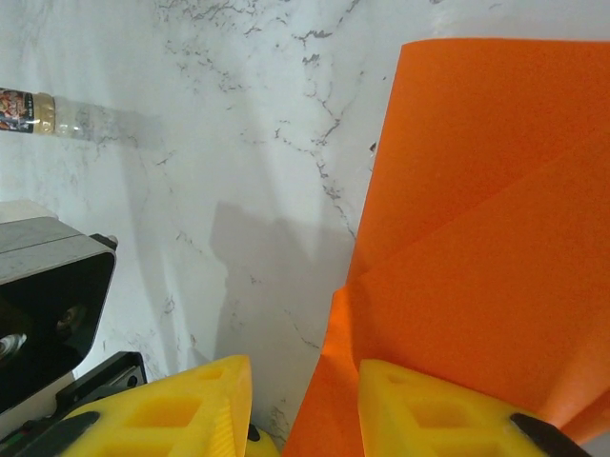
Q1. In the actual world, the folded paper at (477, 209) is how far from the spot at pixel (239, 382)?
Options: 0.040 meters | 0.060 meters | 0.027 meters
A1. 0.060 meters

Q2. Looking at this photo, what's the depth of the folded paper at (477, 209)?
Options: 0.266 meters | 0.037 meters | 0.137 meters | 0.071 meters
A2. 0.071 meters

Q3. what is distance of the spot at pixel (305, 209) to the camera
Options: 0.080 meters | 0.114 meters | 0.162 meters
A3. 0.114 meters

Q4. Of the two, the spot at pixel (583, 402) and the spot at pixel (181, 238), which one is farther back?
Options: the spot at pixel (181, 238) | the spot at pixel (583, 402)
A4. the spot at pixel (181, 238)

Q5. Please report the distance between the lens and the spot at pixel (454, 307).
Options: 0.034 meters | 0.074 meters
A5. 0.074 meters

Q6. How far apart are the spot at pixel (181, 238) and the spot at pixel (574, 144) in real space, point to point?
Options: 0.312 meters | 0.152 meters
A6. 0.152 meters

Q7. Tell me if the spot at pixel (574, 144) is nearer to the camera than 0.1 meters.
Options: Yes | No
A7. Yes

